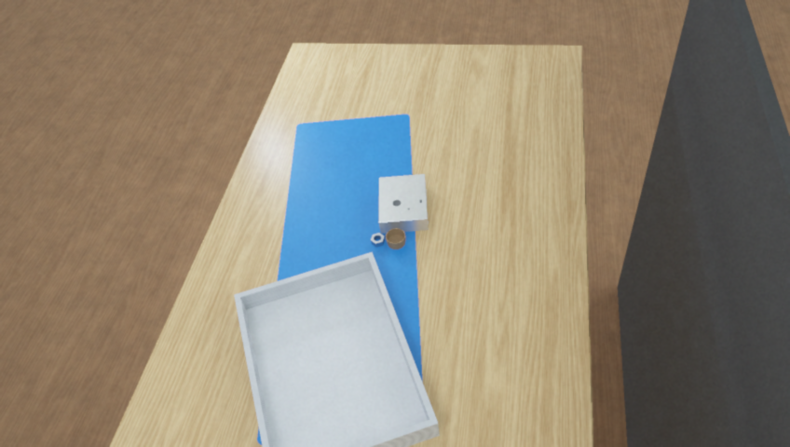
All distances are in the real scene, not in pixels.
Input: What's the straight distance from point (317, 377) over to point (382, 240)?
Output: 24.6 centimetres.
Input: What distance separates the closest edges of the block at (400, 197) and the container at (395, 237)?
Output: 0.6 centimetres.
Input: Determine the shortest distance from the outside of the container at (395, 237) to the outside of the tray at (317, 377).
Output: 4.1 centimetres.
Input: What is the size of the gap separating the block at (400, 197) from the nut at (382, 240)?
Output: 0.7 centimetres.
